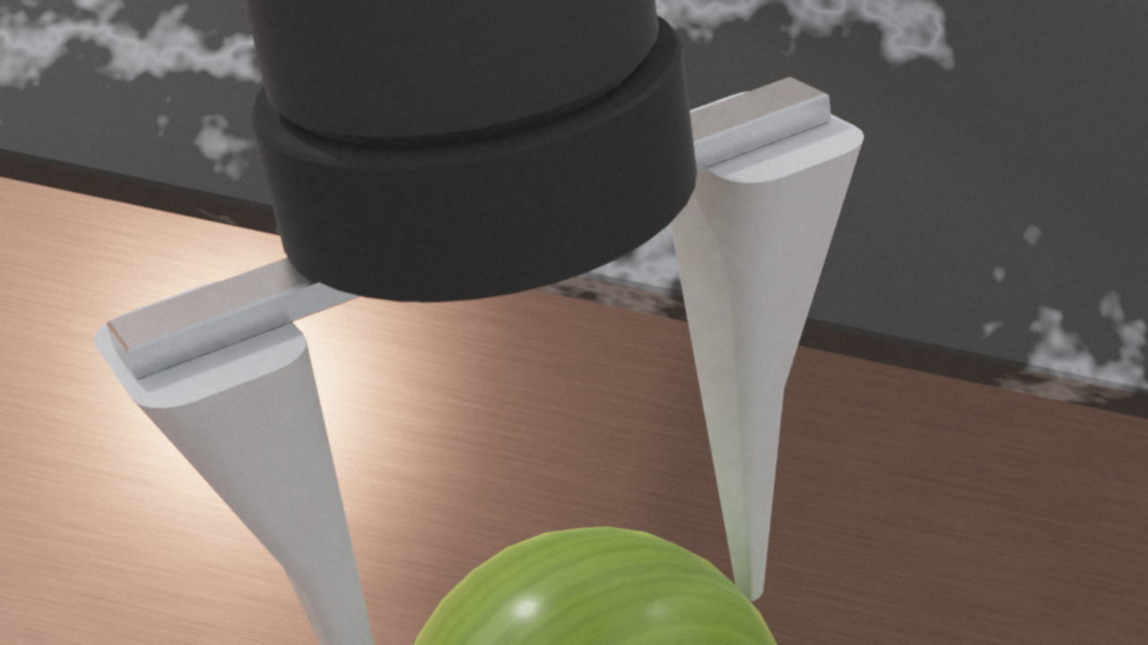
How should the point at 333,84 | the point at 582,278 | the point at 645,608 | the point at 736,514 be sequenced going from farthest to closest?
the point at 582,278, the point at 736,514, the point at 645,608, the point at 333,84

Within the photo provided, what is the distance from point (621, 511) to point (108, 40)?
0.645 metres

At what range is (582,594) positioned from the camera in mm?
346

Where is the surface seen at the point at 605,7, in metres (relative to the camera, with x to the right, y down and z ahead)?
(0.005, -0.048, 0.280)

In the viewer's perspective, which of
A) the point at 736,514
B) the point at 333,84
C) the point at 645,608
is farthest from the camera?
the point at 736,514

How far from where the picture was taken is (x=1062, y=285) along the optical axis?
2.392ft

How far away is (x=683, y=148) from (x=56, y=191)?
119.1 cm

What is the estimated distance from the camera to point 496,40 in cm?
27.1

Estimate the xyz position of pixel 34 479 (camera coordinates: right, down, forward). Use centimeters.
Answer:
(-39.0, 11.4, 133.2)

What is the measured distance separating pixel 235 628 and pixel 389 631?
0.356 feet

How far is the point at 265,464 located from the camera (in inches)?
11.77

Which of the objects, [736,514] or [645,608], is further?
[736,514]

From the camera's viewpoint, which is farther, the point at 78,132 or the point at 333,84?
the point at 78,132

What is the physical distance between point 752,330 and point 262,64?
106 mm

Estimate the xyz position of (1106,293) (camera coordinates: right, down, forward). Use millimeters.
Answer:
(210, -12, 728)

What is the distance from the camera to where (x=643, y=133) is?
0.946 feet

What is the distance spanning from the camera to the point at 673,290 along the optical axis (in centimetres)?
73.0

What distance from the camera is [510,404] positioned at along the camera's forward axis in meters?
1.349

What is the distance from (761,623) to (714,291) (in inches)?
2.76

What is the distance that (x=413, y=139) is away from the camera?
27.9 cm

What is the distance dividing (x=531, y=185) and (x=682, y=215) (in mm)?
73

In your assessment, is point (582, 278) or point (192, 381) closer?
point (192, 381)

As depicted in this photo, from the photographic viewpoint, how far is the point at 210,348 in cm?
29.7
